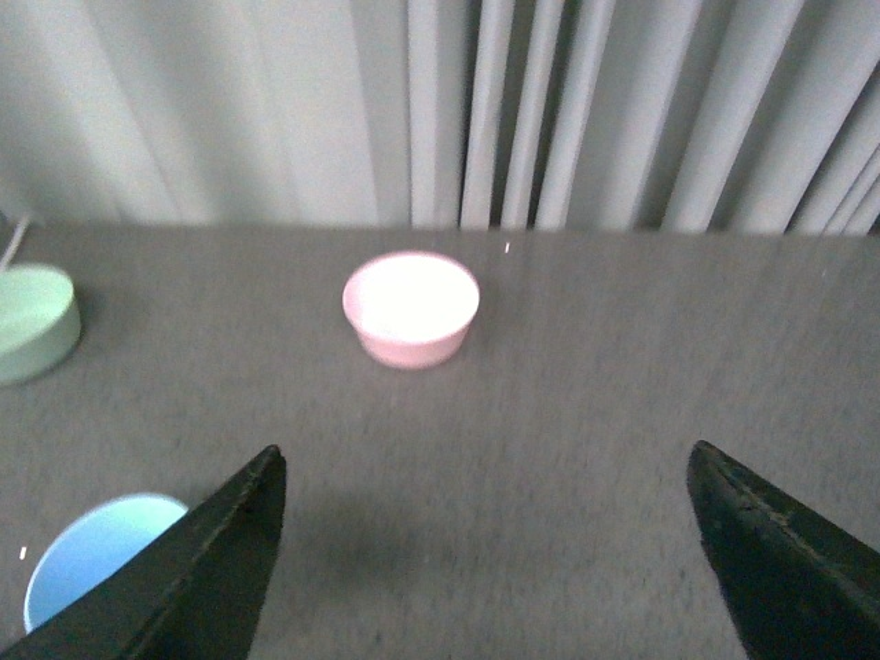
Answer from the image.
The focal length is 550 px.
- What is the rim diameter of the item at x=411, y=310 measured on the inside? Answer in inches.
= 4.4
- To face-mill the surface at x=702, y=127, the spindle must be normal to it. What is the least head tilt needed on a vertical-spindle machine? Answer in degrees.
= 87
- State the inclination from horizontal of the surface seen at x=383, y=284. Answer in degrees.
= 58
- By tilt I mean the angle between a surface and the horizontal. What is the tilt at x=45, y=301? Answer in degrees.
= 43
